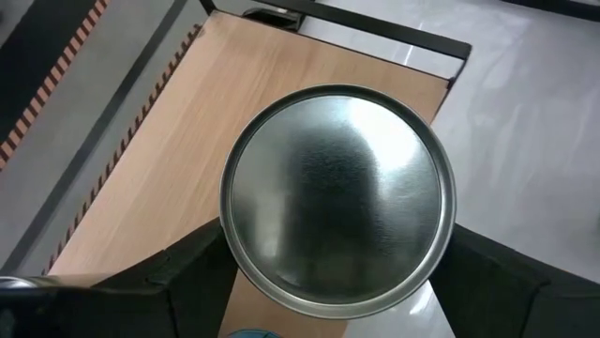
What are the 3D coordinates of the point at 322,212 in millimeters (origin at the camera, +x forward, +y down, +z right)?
(90, 12, 6)

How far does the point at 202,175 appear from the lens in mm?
208

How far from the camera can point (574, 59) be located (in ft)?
1.106

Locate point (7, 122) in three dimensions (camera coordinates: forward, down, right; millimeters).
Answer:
(1529, -251, -1498)

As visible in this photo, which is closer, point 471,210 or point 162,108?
point 162,108

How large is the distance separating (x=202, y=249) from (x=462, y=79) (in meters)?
0.371

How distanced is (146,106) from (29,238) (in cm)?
77.8

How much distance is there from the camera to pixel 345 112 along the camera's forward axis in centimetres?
9.5

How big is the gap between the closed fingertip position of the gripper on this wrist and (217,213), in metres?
0.111

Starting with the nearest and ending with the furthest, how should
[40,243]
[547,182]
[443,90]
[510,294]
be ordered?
1. [510,294]
2. [443,90]
3. [547,182]
4. [40,243]

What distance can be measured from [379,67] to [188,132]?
5.62 inches

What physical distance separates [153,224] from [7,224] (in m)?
1.735

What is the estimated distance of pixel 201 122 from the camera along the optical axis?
220 millimetres

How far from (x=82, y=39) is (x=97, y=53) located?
0.146m

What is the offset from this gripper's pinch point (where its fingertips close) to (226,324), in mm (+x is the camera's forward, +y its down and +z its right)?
(68, 70, -55)

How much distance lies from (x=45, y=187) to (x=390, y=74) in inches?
68.68

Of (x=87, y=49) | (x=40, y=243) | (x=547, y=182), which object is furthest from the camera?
(x=87, y=49)

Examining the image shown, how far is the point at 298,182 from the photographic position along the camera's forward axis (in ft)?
0.302

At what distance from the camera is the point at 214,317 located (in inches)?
3.21

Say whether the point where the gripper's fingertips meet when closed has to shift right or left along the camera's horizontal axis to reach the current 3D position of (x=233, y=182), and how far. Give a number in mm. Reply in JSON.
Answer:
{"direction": "left", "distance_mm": 31}

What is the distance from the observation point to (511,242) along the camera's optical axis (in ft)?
0.975

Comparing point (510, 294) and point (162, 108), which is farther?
point (162, 108)

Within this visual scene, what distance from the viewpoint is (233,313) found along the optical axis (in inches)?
7.04

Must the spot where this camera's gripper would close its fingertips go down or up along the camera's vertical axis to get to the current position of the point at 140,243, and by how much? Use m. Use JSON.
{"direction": "down", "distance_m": 0.028}

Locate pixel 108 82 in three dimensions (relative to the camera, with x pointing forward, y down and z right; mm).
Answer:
(1524, -455, -985)

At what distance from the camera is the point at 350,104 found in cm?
9.5

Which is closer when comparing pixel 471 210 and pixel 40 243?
pixel 471 210
